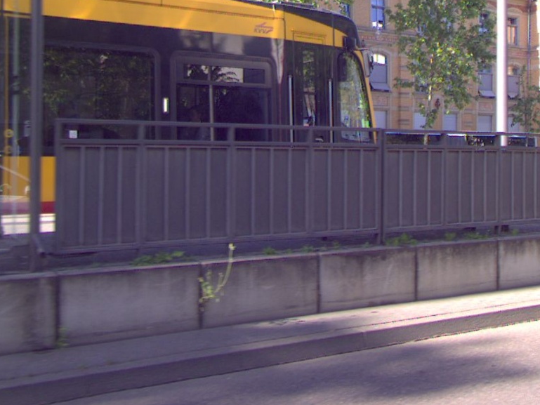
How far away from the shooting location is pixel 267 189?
17.6ft

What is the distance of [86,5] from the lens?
821 centimetres

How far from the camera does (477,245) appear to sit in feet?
21.0

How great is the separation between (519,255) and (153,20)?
5.19 meters

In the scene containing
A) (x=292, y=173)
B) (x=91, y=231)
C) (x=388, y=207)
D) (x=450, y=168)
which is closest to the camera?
(x=91, y=231)

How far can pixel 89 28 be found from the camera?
8.26 m

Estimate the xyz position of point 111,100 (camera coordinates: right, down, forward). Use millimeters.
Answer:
(-1092, -676, 4731)

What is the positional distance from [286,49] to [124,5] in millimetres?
3745

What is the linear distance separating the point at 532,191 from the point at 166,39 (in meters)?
4.77

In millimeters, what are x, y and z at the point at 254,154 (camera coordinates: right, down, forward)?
(-119, -364, 5290)

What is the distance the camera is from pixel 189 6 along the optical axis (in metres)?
8.89

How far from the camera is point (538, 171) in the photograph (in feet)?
22.5

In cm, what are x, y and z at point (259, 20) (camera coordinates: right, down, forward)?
(-15, -243, 943)

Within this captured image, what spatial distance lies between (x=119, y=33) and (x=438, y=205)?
4.49 meters

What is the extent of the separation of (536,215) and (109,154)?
467cm

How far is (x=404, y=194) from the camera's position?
6.03 meters

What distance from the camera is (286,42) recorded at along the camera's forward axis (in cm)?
1124

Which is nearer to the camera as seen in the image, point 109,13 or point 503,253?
point 503,253

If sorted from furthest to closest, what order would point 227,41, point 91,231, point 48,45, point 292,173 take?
point 48,45
point 227,41
point 292,173
point 91,231

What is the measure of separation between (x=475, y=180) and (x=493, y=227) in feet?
1.47

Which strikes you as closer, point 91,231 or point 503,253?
point 91,231

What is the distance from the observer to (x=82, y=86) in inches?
418
